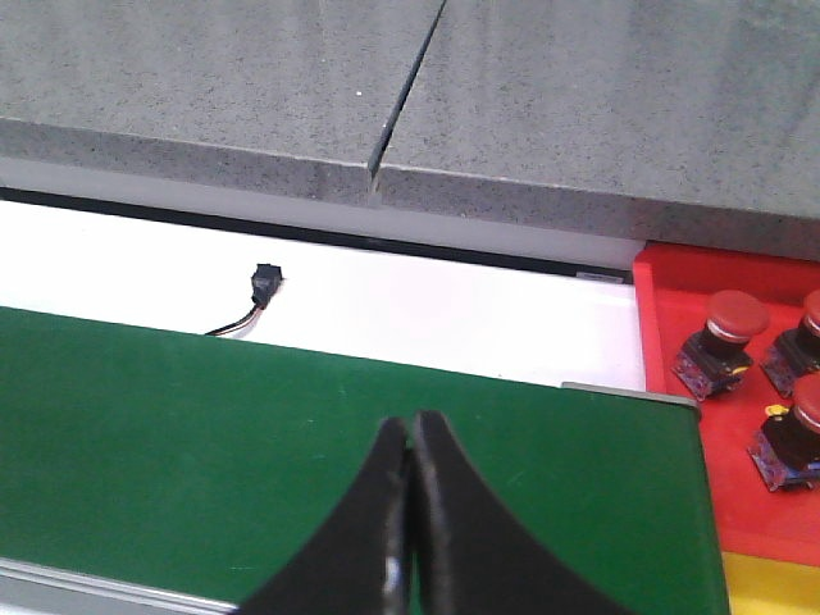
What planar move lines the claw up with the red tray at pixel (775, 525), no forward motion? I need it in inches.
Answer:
You point straight at the red tray at pixel (775, 525) after moving 8.6 inches to the right and 7.7 inches down.
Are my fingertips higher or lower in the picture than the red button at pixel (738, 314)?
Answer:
In the picture, the fingertips appear lower than the red button at pixel (738, 314).
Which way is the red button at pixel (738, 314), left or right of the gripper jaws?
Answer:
Relative to my fingers, the red button at pixel (738, 314) is on my right.
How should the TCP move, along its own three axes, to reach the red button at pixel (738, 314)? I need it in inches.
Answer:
Measured from the fingertips in gripper coordinates, the red button at pixel (738, 314) lies 8.0 inches to the right, 3.2 inches down and 10.8 inches forward.
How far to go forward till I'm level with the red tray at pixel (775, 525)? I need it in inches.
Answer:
In the pointing direction, the distance still to close between the jaws and the red tray at pixel (775, 525) is 8.4 inches.
